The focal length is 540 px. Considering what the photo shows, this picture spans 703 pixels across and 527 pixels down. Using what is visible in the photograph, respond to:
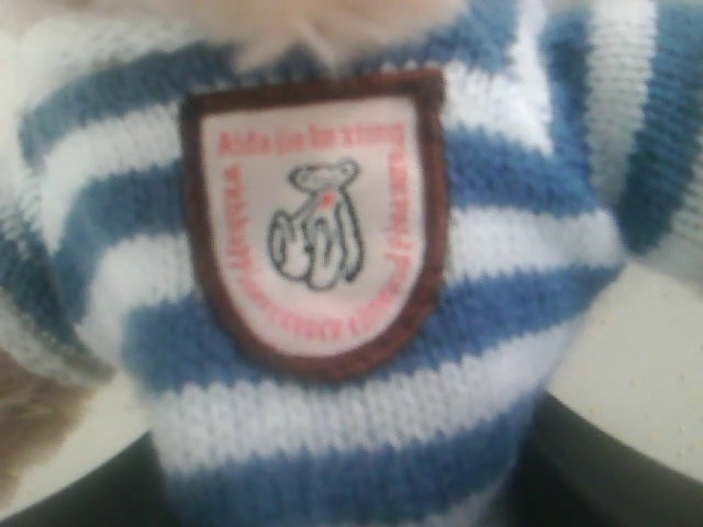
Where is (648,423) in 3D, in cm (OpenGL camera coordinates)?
(12.0, -7.4, -22.0)

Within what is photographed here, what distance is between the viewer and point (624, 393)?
0.219 m

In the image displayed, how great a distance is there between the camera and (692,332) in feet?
0.697

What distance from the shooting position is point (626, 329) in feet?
0.701

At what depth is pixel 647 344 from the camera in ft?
0.701

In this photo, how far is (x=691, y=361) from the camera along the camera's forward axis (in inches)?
8.40

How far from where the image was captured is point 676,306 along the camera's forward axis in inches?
8.31

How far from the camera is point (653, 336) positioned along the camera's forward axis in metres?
0.213

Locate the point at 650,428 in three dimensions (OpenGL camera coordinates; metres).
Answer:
(0.122, -0.077, -0.220)

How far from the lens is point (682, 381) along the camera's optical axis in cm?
21.5

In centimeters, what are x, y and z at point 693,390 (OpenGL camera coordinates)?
(13.5, -5.9, -21.5)

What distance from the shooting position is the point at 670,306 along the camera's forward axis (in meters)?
0.211
